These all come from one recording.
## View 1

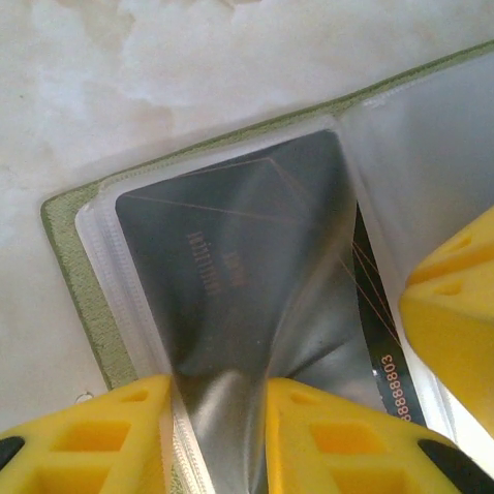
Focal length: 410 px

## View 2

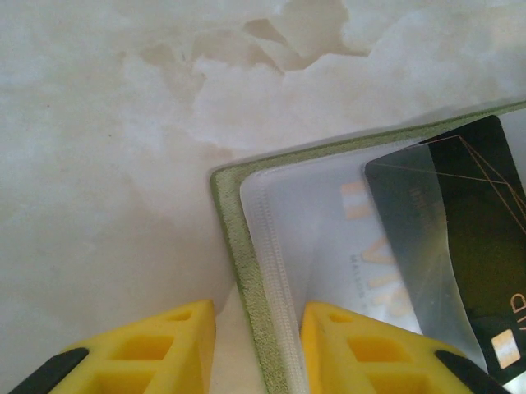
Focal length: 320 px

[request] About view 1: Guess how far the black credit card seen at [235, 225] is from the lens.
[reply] Estimated at 10.3cm.
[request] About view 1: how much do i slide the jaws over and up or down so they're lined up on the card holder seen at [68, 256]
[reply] 3.7cm to the left and 2.6cm up in the gripper's own frame.
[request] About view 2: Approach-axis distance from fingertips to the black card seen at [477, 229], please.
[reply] 2.3cm from the fingertips.
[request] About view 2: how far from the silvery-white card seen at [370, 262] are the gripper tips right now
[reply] Close to 4.1cm.
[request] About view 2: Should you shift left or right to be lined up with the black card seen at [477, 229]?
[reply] Right, that's it.
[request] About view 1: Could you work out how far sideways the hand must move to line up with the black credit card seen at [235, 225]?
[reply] Roughly 0.4cm to the right for the black credit card seen at [235, 225].
